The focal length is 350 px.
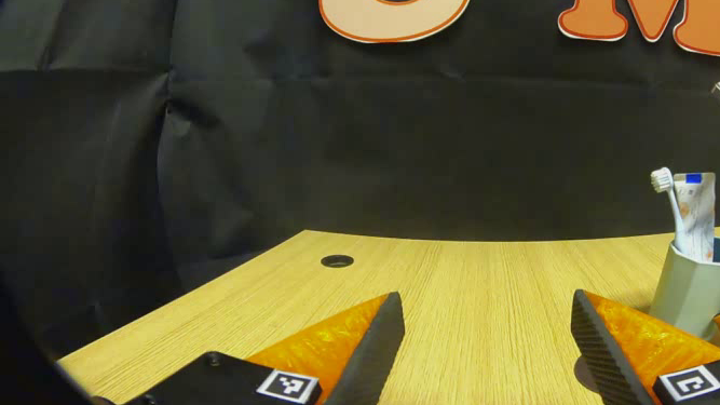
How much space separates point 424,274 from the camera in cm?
51.1

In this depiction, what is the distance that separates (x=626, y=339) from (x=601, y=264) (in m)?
0.475

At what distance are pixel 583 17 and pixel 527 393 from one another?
0.602m

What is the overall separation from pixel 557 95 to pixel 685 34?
0.300 meters

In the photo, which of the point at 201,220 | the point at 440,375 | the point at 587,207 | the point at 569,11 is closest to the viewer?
the point at 440,375

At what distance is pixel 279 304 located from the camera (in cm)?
44.2

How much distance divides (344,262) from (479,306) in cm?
24.5

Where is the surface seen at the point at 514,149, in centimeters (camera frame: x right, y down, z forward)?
(26.0, -10.0, 53.0)

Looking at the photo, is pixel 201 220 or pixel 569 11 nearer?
pixel 569 11

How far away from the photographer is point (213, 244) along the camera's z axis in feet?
2.384

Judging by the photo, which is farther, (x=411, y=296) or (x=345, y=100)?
(x=345, y=100)

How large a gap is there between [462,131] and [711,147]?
1.663ft

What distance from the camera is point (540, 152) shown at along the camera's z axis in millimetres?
516

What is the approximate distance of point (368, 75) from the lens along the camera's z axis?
22.38 inches

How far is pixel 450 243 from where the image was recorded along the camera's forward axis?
2.041ft

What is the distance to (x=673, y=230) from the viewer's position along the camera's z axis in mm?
474

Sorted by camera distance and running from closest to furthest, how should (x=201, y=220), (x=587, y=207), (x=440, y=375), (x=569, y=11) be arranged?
(x=440, y=375), (x=569, y=11), (x=587, y=207), (x=201, y=220)

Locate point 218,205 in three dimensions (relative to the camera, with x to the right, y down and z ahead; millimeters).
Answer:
(-315, 21, 711)

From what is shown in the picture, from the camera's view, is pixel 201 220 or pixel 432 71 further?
pixel 201 220

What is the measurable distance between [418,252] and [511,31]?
46.0 centimetres

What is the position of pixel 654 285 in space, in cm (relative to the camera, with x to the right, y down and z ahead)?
(39.5, 16.3, 34.3)

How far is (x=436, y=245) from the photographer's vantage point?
62.0 centimetres

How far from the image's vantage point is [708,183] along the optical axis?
0.183 m
